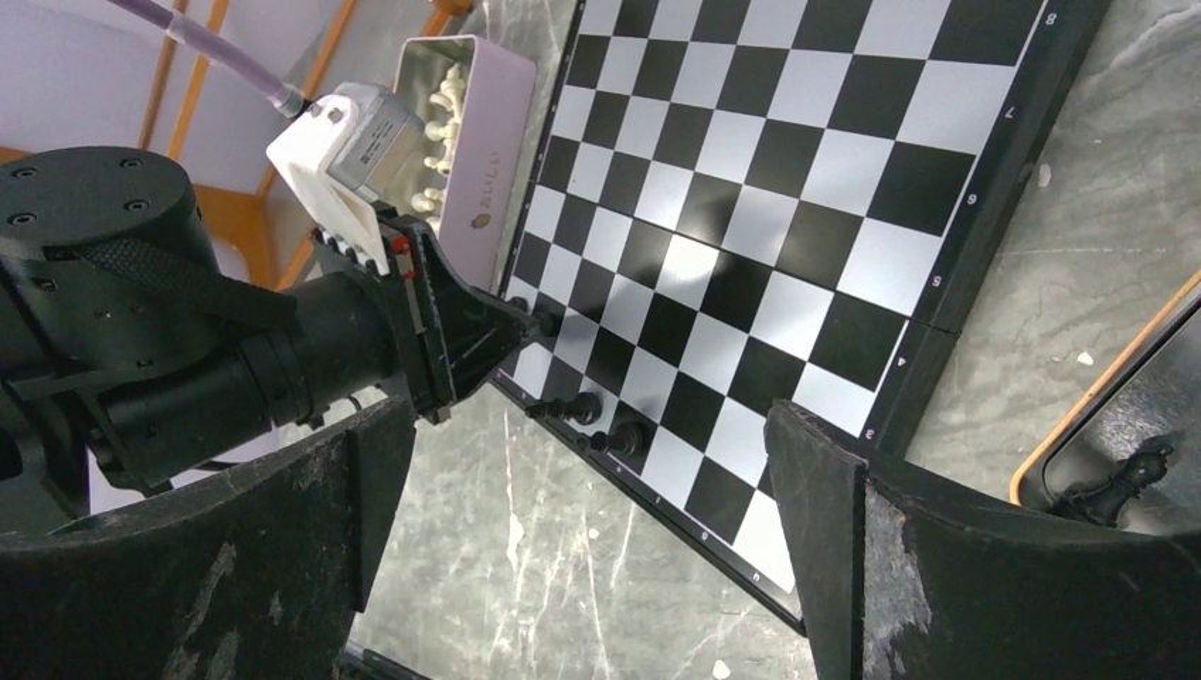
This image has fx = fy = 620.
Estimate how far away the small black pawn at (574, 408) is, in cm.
34.7
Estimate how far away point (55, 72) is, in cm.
69.4
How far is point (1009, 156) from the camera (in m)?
0.22
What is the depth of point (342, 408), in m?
0.65
